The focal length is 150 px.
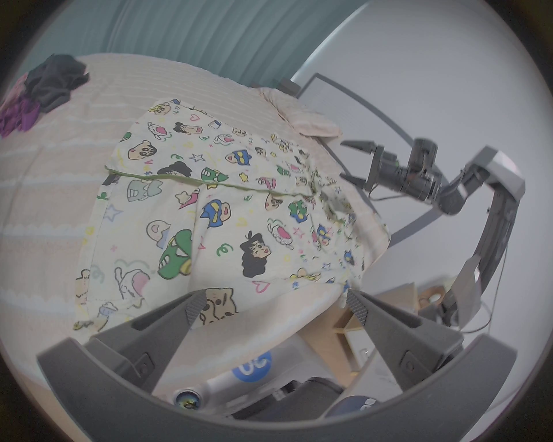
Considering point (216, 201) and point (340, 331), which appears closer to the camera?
point (216, 201)

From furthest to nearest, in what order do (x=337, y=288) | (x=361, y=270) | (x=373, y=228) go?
(x=373, y=228) → (x=361, y=270) → (x=337, y=288)

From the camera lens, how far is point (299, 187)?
0.357 metres

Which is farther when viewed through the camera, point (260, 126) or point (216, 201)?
point (260, 126)

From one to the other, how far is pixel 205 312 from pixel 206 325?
0.014 meters

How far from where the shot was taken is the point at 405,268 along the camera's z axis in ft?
2.166

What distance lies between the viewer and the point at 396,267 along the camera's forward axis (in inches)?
27.53

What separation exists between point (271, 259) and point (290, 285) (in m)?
0.047

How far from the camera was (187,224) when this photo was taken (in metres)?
0.161

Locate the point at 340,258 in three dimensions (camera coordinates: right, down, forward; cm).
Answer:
(14.2, 8.1, 30.1)

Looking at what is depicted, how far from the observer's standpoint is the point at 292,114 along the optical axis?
0.759 metres

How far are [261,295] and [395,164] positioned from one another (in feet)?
1.143

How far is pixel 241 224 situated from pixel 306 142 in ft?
2.363

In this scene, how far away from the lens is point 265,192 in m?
0.278

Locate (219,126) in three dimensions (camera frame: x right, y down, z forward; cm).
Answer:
(-13.5, -23.2, 31.5)

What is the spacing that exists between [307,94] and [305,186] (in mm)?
1258

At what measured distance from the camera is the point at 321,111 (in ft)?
3.204

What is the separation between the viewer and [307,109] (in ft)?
2.897

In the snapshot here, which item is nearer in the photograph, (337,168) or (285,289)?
(285,289)

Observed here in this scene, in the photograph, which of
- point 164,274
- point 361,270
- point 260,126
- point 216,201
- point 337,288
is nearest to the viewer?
point 164,274

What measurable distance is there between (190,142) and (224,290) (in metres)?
0.270

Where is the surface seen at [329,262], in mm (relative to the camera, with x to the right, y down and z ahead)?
(109, 82, 282)

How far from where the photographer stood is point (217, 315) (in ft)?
0.416
